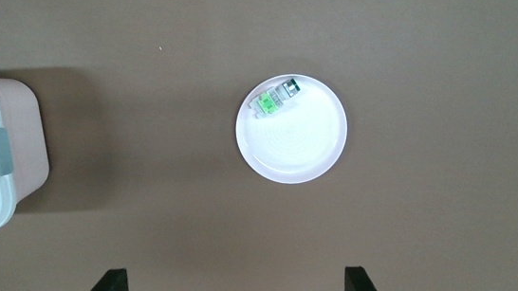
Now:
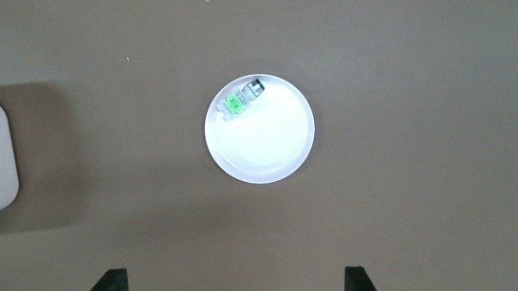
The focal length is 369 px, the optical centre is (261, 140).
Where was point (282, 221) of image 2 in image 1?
[306, 219]
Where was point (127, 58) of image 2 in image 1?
[160, 47]
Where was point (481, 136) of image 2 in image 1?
[516, 151]
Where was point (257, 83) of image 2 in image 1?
[292, 84]
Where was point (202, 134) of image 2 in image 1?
[233, 130]
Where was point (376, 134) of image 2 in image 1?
[408, 141]
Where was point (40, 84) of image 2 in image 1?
[70, 69]
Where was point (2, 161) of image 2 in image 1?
[34, 147]
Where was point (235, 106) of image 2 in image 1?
[269, 106]
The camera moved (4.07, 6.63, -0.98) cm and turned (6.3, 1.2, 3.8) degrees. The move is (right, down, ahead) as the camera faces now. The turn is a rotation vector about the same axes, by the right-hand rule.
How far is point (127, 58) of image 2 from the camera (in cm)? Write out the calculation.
In image 1: (160, 47)
Lens distortion: small
Corrected for the turn = (160, 47) rotated by (-6.3, -1.2, -3.8) degrees = (149, 96)
Disparity in y = 96 - 58 = 38 px
Pixels from centre = 96 - 140 = -44 px
Depth = (focal length · move down - pixels from centre · move ahead) / disparity = (369 · 6.63 - (-44) · (-0.98)) / 38 = (2446.47 - 43.12) / 38 = 2403.35 / 38 = 63.2 cm
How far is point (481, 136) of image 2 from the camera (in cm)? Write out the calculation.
In image 1: (516, 151)
Lens distortion: small
Corrected for the turn = (516, 151) rotated by (-6.3, -1.2, -3.8) degrees = (508, 175)
Disparity in y = 175 - 136 = 39 px
Pixels from centre = 175 - 140 = 35 px
Depth = (focal length · move down - pixels from centre · move ahead) / disparity = (369 · 6.63 - 35 · (-0.98)) / 39 = (2446.47 - (-34.3)) / 39 = 2480.77 / 39 = 63.6 cm
